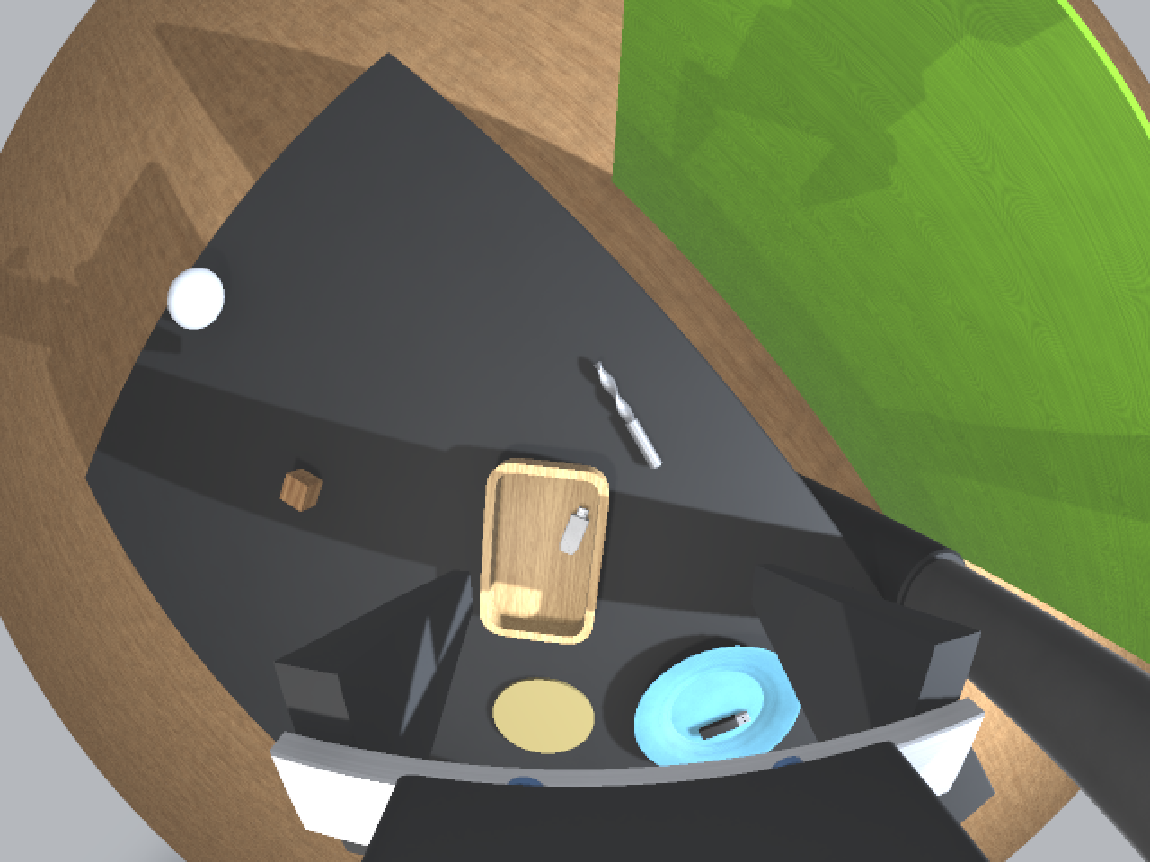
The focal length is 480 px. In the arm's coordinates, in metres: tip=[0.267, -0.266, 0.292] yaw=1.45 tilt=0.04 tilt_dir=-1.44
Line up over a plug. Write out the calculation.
Plug: pixel (574, 530)
Going straight down, the gripper lands at: (604, 462)
Error right in the image: about -0.022 m
Error up in the image: about -0.050 m
Image right, in the arm's axes = (cos(yaw), sin(yaw)) = (cos(1.45), sin(1.45)) = (0.121, 0.993)
Image up, in the arm's axes = (-sin(yaw), cos(yaw)) = (-0.993, 0.121)
Move = error right * image right + error up * image up = -0.022 * (0.121, 0.993) + (-0.050) * (-0.993, 0.121) = (0.047, -0.028) m
Target = tip + move = (0.267, -0.266) + (0.047, -0.028) = (0.314, -0.294) m
Distance to move = sqrt(0.047^2 + (-0.028)^2) = 0.055 m
Lined up already (within 0.02 m)? 0.055 >= 0.02, so no
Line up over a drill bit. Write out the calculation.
Drill bit: pixel (629, 419)
Going straight down, the gripper lands at: (604, 462)
Error right in the image: about 0.019 m
Error up in the image: about 0.032 m
Image right, in the arm's axes = (cos(yaw), sin(yaw)) = (cos(1.45), sin(1.45)) = (0.121, 0.993)
Image up, in the arm's axes = (-sin(yaw), cos(yaw)) = (-0.993, 0.121)
Move = error right * image right + error up * image up = 0.019 * (0.121, 0.993) + 0.032 * (-0.993, 0.121) = (-0.029, 0.023) m
Target = tip + move = (0.267, -0.266) + (-0.029, 0.023) = (0.238, -0.243) m
Distance to move = sqrt((-0.029)^2 + 0.023^2) = 0.037 m
Lined up already (within 0.02 m)? 0.037 >= 0.02, so no
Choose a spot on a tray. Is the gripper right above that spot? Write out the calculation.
Tray: pixel (532, 554)
Going straight down, the gripper lands at: (604, 462)
Error right in the image: about -0.055 m
Error up in the image: about -0.072 m
Image right, in the arm's axes = (cos(yaw), sin(yaw)) = (cos(1.45), sin(1.45)) = (0.121, 0.993)
Image up, in the arm's axes = (-sin(yaw), cos(yaw)) = (-0.993, 0.121)
Move = error right * image right + error up * image up = -0.055 * (0.121, 0.993) + (-0.072) * (-0.993, 0.121) = (0.065, -0.063) m
Target = tip + move = (0.267, -0.266) + (0.065, -0.063) = (0.332, -0.329) m
Distance to move = sqrt(0.065^2 + (-0.063)^2) = 0.091 m
Lined up (within 0.02 m)? 0.091 >= 0.02, so no
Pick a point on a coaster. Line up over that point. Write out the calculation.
Coaster: pixel (543, 715)
Going straight down, the gripper lands at: (604, 462)
Error right in the image: about -0.053 m
Error up in the image: about -0.231 m
Image right, in the arm's axes = (cos(yaw), sin(yaw)) = (cos(1.45), sin(1.45)) = (0.121, 0.993)
Image up, in the arm's axes = (-sin(yaw), cos(yaw)) = (-0.993, 0.121)
Move = error right * image right + error up * image up = -0.053 * (0.121, 0.993) + (-0.231) * (-0.993, 0.121) = (0.223, -0.081) m
Target = tip + move = (0.267, -0.266) + (0.223, -0.081) = (0.490, -0.347) m
Distance to move = sqrt(0.223^2 + (-0.081)^2) = 0.237 m
Lined up already (within 0.02 m)? 0.237 >= 0.02, so no
